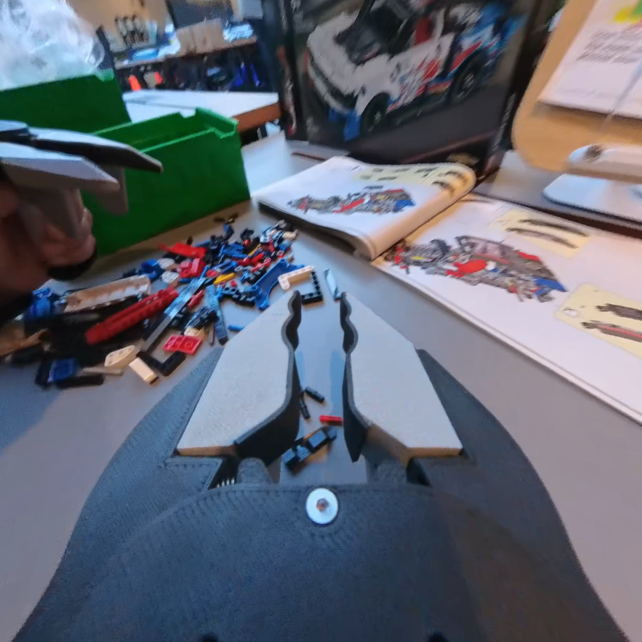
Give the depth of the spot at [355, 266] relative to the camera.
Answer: 29.4 centimeters
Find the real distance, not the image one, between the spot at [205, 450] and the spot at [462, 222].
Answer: 34.4 centimeters
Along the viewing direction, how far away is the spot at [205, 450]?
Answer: 6.3 centimeters
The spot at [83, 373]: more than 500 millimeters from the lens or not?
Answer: No
